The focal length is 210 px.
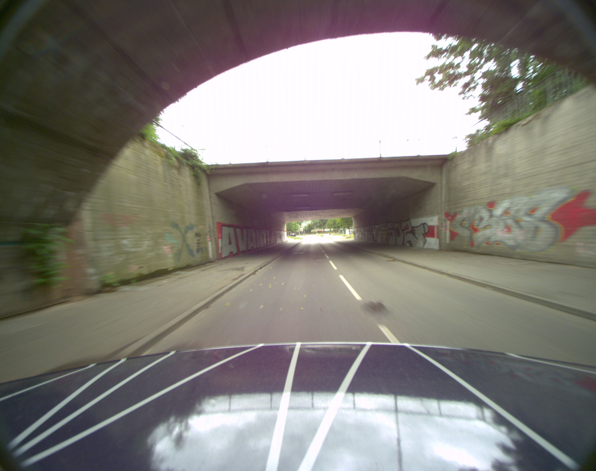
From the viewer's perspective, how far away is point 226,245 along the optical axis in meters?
14.6

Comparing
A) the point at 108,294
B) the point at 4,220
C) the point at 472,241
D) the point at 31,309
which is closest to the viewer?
the point at 4,220

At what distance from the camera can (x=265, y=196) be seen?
16973mm

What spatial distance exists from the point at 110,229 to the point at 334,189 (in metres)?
12.6

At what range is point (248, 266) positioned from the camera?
37.3ft

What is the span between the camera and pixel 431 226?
1401cm

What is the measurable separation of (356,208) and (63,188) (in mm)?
26639

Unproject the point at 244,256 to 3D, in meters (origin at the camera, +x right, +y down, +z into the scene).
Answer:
(-4.44, 1.51, 17.11)

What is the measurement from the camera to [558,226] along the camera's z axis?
22.8ft

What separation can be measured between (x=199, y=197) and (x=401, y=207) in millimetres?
16141

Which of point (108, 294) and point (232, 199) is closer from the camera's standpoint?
point (108, 294)

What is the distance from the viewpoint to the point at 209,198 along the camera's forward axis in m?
13.1

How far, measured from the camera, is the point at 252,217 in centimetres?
2149

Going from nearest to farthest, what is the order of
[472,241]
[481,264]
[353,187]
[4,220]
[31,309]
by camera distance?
[4,220] < [31,309] < [481,264] < [472,241] < [353,187]

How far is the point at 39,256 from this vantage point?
4.50 metres

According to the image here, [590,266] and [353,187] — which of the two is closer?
[590,266]

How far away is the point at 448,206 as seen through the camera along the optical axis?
12.5 metres

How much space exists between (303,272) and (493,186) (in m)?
9.35

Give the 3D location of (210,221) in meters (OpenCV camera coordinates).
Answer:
(-5.51, -1.01, 12.96)

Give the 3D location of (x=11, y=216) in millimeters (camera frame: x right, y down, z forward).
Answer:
(-5379, -406, 3914)

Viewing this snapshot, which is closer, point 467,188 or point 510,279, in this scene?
point 510,279

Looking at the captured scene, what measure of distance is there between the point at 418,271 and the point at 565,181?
17.2ft

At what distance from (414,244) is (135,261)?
57.2 feet
